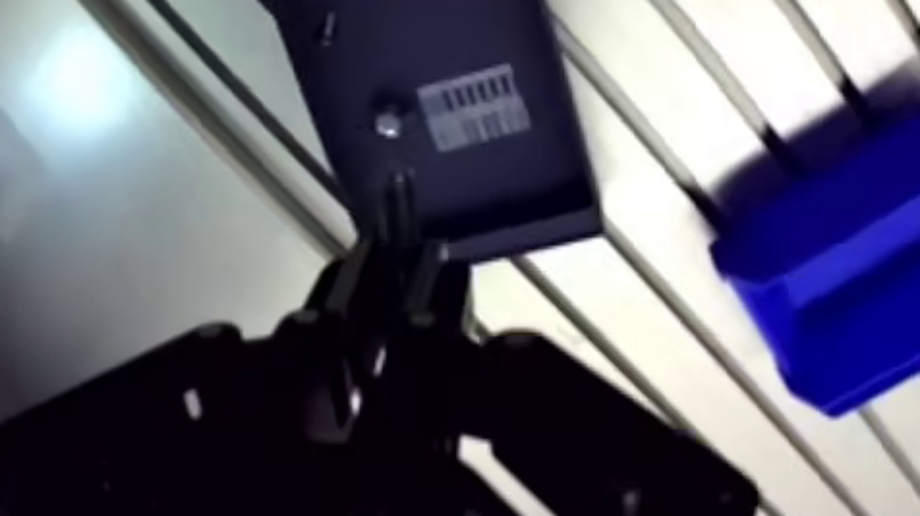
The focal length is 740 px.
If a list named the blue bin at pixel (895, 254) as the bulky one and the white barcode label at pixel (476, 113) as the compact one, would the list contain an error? No
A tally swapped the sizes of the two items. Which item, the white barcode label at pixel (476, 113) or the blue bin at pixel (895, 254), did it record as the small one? The blue bin
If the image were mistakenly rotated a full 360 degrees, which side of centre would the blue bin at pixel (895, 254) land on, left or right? Right
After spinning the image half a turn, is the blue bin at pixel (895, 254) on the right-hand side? No
